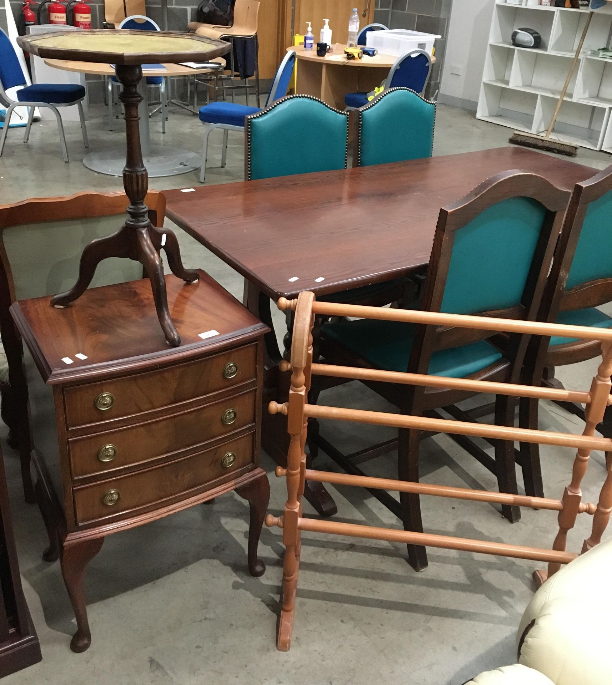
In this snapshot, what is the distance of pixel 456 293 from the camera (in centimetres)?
171

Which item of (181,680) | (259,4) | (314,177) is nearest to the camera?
(181,680)

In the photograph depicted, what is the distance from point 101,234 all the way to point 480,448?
4.53ft

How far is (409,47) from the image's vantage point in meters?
5.41

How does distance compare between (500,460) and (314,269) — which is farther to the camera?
(500,460)

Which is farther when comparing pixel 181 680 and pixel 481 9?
pixel 481 9

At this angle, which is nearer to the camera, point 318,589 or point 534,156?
point 318,589

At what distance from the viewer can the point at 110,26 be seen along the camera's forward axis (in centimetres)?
635

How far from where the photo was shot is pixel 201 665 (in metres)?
1.59

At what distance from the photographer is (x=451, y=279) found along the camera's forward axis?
1.67m

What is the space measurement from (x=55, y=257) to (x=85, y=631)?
0.89 m

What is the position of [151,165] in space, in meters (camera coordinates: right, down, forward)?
(-1.13, -1.29, 5.04)

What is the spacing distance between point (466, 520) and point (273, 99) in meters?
3.16

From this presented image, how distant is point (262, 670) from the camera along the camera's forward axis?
1.59 metres

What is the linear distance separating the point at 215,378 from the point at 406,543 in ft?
2.56

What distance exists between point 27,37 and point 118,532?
1.21m

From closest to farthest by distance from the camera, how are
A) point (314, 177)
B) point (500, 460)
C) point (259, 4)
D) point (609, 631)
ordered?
1. point (609, 631)
2. point (500, 460)
3. point (314, 177)
4. point (259, 4)

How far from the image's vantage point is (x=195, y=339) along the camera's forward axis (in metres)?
1.46

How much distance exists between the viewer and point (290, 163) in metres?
2.63

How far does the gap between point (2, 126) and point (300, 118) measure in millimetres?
4113

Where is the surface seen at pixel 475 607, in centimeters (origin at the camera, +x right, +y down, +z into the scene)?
(44, 69, 180)

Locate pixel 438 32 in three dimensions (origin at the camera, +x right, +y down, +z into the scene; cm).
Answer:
(148, -346, 772)

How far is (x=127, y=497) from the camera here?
58.9 inches
